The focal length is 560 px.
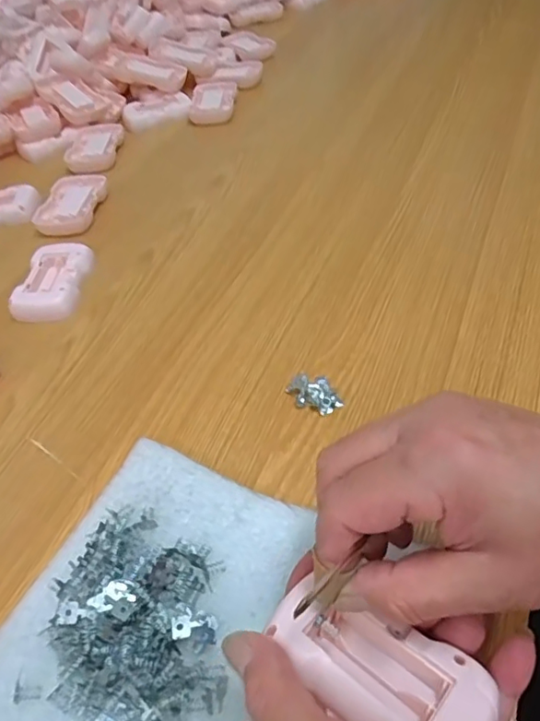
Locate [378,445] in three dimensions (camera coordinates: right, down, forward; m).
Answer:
(0.041, 0.033, 0.214)

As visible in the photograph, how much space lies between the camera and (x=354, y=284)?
1.502ft

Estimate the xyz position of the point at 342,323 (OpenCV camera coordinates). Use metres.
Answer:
(0.055, -0.028, 0.426)

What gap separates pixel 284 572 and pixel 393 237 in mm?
317

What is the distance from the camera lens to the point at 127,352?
42.4cm

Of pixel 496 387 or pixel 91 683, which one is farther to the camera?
pixel 496 387

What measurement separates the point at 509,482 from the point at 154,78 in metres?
0.71

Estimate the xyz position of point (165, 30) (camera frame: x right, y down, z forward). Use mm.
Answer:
(-156, -490, 834)

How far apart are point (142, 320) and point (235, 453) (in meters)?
0.16

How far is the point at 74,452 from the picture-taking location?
36.3 cm

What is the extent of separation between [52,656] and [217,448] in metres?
0.14

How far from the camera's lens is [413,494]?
188 millimetres

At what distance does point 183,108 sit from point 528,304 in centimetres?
49.4

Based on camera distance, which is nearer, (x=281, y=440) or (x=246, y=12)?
(x=281, y=440)

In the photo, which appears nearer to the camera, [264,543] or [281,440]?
[264,543]

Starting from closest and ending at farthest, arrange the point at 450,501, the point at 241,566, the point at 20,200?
the point at 450,501 < the point at 241,566 < the point at 20,200

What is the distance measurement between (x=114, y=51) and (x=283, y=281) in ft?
1.77

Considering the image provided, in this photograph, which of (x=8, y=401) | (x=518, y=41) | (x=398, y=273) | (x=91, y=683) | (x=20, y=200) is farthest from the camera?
(x=518, y=41)

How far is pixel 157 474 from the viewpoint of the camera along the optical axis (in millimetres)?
332

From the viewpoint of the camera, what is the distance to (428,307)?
16.97 inches

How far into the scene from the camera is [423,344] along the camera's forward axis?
40.2cm

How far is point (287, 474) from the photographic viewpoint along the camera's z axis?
33.5cm

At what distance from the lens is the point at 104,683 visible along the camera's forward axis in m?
0.25
